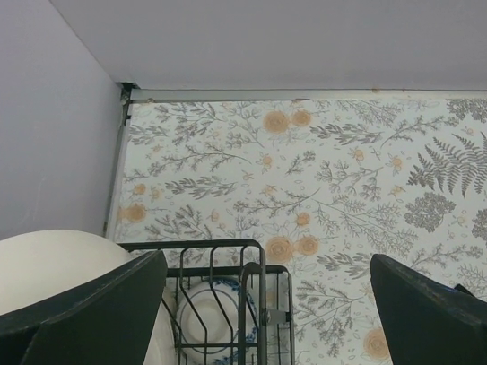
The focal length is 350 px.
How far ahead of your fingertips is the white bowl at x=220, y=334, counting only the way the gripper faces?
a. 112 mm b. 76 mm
b. 76 mm
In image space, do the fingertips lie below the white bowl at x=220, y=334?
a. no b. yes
a. no
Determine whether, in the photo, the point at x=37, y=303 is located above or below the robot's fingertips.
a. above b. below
b. below
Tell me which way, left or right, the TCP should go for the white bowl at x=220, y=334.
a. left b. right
a. left
